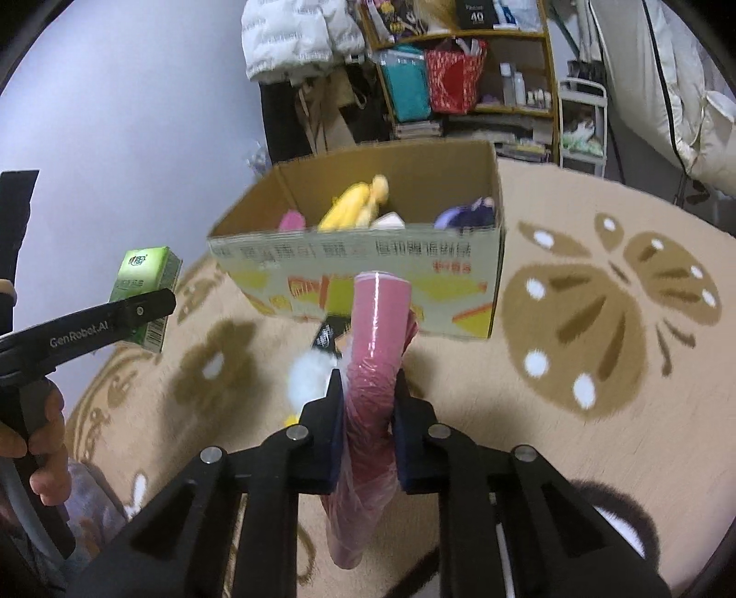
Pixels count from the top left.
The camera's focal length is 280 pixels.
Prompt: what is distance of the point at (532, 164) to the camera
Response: 0.41 metres

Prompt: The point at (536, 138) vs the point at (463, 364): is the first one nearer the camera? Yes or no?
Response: no

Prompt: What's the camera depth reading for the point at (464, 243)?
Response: 0.15 metres

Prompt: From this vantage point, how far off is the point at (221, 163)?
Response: 1.04 metres

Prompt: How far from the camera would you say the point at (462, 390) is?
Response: 0.19 metres

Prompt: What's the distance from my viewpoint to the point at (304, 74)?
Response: 0.80 metres

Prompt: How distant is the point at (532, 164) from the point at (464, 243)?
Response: 0.43 metres

